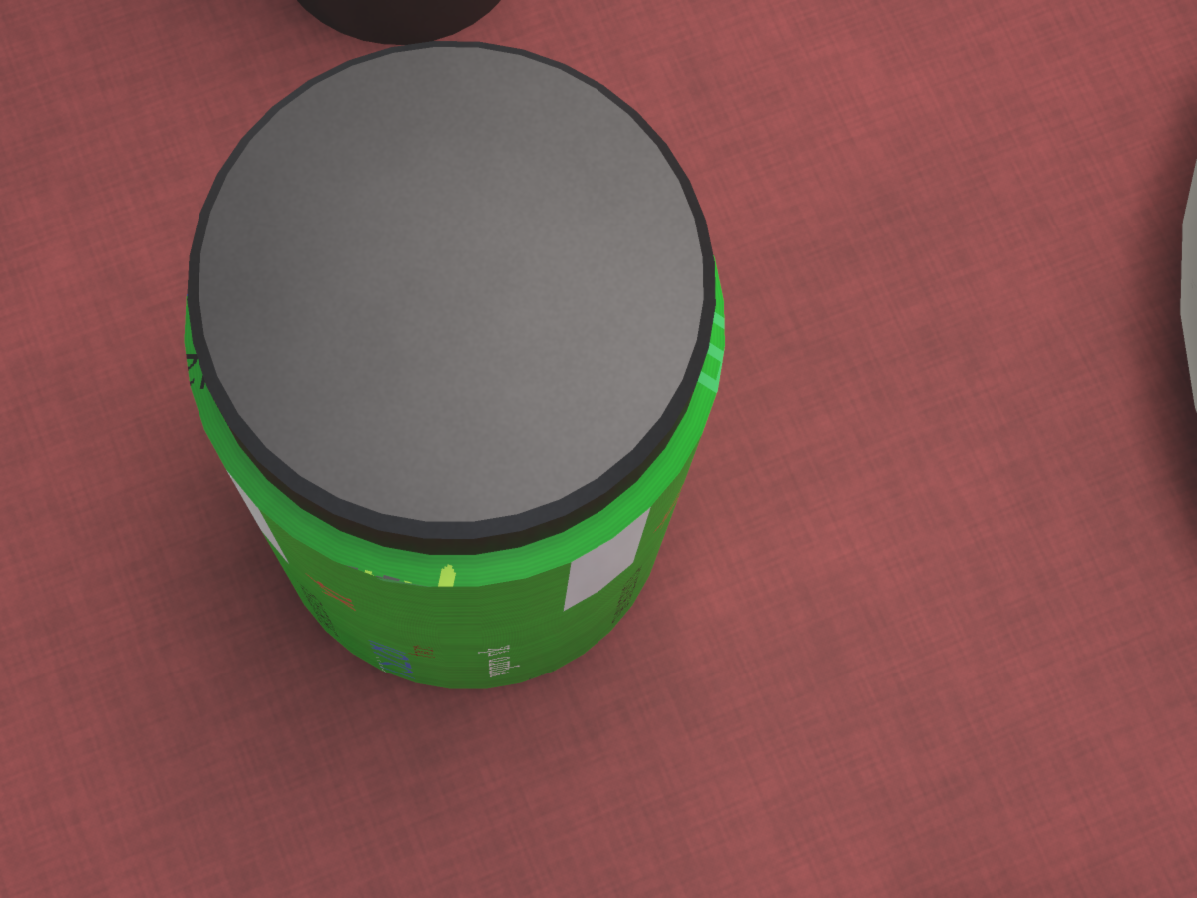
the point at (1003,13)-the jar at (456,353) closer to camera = the jar at (456,353)
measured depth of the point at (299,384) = 26.8 cm
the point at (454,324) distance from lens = 27.2 cm
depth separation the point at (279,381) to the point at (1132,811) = 12.8 cm
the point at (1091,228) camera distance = 43.0 cm
